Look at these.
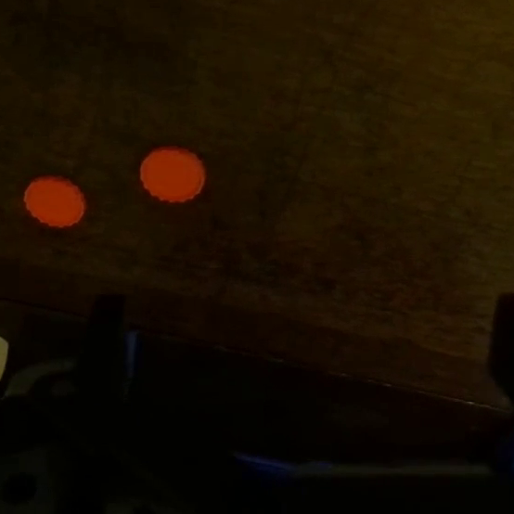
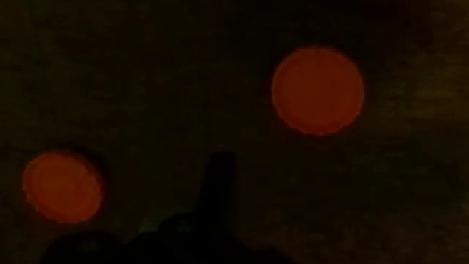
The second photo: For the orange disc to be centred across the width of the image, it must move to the left.
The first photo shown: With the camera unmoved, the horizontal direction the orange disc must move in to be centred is right.
